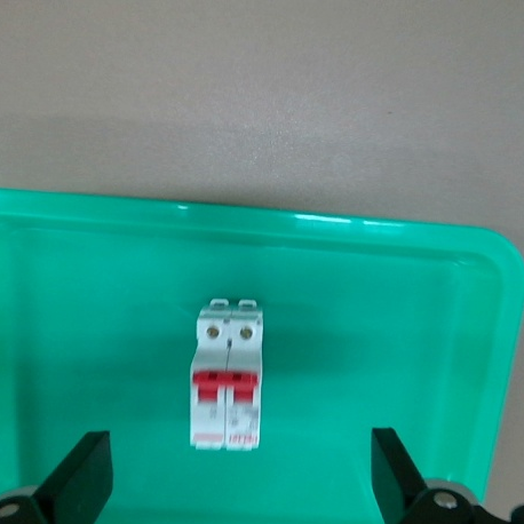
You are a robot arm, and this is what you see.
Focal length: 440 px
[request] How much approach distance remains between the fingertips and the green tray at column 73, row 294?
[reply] around 4.4 inches
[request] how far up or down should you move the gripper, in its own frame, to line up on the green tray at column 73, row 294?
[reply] up 1.4 inches
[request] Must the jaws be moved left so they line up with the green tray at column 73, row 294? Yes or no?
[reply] yes
